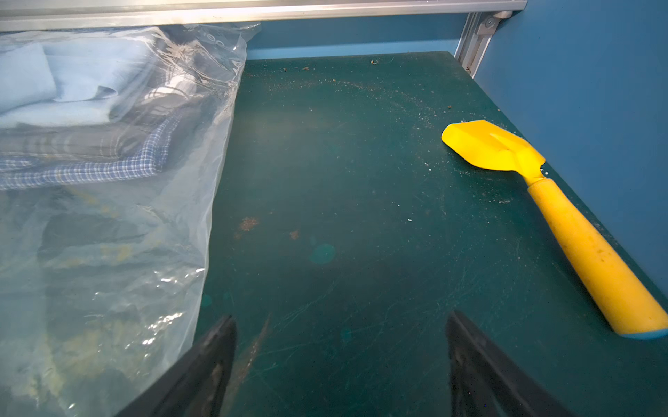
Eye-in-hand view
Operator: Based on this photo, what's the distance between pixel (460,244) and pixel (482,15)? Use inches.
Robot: 15.3in
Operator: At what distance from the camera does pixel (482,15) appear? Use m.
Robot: 0.377m
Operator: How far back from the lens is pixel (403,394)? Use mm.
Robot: 136mm
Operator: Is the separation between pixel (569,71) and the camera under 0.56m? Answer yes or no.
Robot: Yes
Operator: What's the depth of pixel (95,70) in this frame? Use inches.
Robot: 9.6in
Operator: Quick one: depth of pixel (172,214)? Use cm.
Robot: 20.3cm
